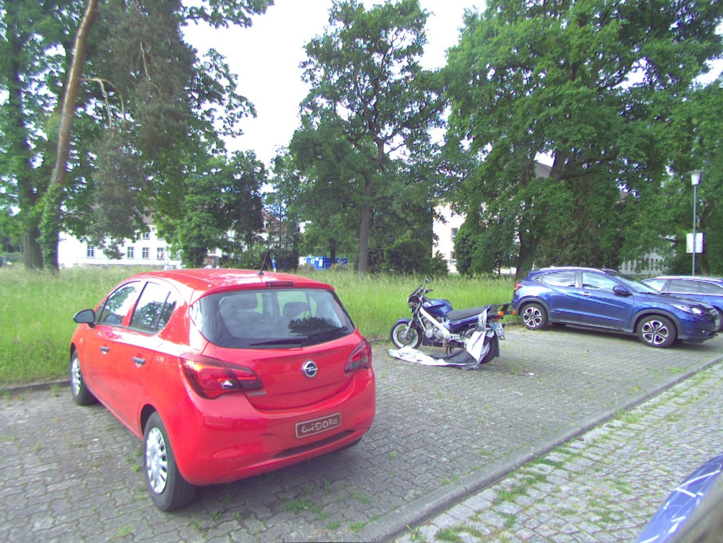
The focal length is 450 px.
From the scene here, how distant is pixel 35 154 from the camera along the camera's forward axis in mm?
23611

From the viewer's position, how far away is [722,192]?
50.7 meters

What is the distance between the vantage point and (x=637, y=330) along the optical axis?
1014 cm

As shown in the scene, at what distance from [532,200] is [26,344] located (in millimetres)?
28869

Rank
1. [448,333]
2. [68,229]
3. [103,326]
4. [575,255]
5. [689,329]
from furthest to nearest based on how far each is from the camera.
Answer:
[575,255] > [68,229] > [689,329] > [448,333] > [103,326]

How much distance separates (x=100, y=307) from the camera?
14.2ft

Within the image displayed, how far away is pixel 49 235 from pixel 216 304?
22182 millimetres

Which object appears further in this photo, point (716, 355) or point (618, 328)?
point (618, 328)

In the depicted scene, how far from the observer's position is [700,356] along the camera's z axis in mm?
8680

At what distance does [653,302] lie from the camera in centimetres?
990

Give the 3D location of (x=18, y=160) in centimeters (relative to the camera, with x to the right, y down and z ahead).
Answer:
(-1644, -513, 2031)

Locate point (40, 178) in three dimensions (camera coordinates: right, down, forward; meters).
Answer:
(-16.30, -4.55, 21.64)

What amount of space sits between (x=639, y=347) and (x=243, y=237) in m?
43.6

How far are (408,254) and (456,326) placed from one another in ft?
94.1

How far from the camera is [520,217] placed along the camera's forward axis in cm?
2957

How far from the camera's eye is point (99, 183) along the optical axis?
57.1ft

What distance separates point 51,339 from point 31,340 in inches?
8.7

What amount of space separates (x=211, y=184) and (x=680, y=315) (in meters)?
49.8

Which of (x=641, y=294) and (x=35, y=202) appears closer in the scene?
(x=641, y=294)

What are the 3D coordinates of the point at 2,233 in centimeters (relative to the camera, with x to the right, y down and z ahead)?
(-1870, -192, 2206)

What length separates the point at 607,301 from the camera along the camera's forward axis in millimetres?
10449

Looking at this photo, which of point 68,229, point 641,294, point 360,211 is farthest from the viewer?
point 360,211

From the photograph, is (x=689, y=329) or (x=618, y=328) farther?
(x=618, y=328)
